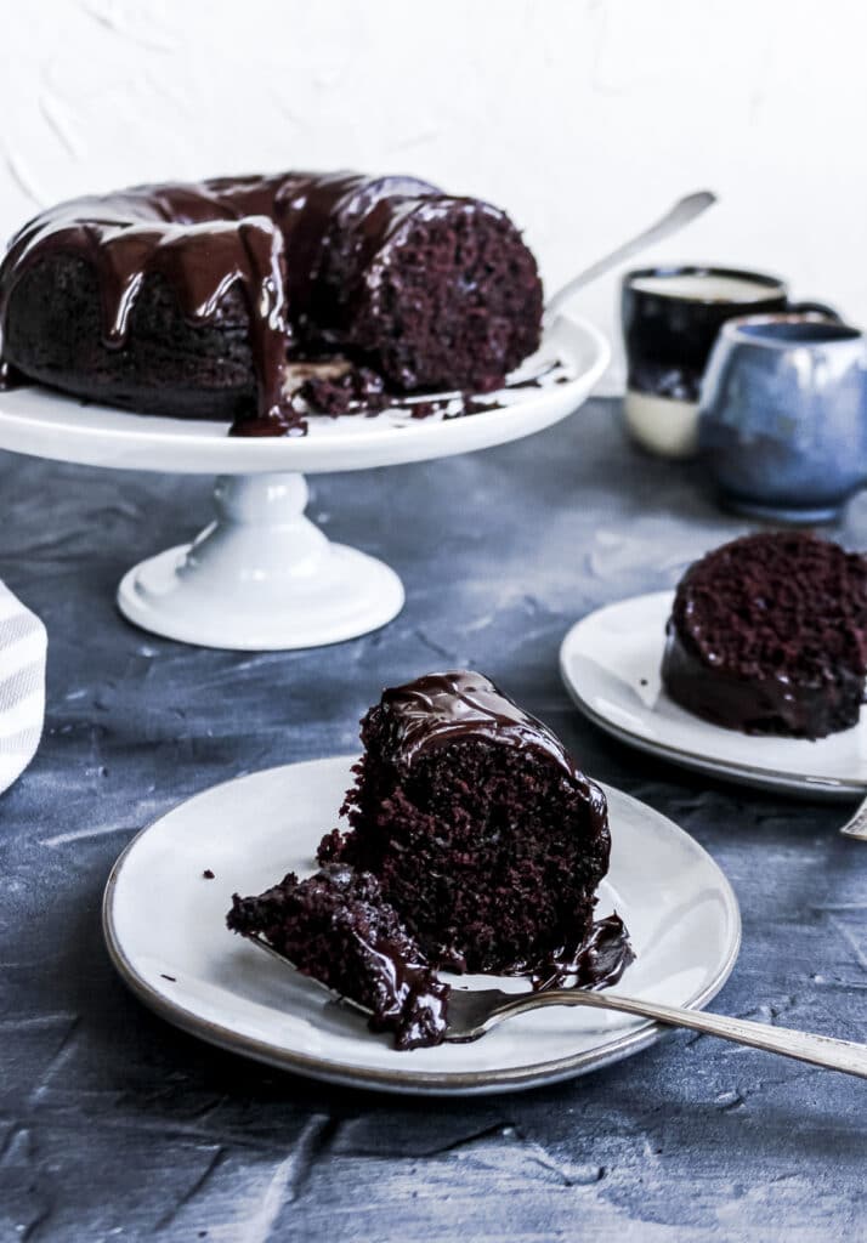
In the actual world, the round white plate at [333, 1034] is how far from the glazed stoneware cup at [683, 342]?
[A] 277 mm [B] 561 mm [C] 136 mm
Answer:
[B]
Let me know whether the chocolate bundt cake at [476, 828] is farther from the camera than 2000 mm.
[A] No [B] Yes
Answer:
[A]
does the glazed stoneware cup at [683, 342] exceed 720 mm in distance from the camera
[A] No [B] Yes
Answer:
[B]
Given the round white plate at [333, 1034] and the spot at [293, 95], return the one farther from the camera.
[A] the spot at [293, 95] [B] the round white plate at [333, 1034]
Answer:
[A]
